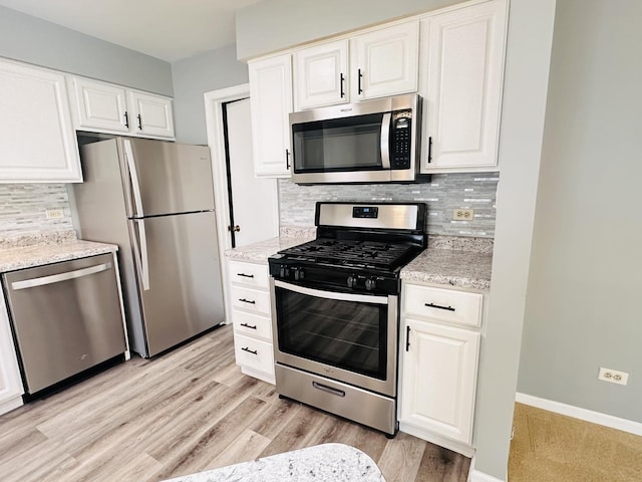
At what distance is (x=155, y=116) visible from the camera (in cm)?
304

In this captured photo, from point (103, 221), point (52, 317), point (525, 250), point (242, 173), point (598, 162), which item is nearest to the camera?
point (525, 250)

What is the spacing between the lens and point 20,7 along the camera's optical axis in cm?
211

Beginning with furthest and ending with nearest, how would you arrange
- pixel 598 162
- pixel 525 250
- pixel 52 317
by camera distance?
1. pixel 52 317
2. pixel 598 162
3. pixel 525 250

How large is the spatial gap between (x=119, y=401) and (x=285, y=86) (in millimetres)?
2358

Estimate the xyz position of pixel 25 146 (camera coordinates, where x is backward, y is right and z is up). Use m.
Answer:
(-2.25, -2.06, 0.66)

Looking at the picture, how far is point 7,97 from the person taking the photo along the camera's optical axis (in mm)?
2146

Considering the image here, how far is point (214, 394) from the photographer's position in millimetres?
2215

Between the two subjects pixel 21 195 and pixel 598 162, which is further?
pixel 21 195

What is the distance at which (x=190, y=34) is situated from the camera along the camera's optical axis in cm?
252

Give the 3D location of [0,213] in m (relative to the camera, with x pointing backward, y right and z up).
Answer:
(-2.38, -2.36, 0.20)

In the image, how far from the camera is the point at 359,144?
6.08ft

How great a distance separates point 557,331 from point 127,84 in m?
3.68

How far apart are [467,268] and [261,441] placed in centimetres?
145

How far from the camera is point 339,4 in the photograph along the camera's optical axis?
5.98 feet

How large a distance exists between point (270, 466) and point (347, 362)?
1258 mm

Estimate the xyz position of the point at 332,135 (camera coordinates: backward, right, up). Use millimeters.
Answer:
(-1935, 69, 633)

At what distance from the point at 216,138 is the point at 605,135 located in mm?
2781

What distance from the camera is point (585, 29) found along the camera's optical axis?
161 cm

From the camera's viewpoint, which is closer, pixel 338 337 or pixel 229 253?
pixel 338 337

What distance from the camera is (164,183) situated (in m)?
2.59

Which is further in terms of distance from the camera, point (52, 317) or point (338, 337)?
point (52, 317)

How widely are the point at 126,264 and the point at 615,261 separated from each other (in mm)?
3175
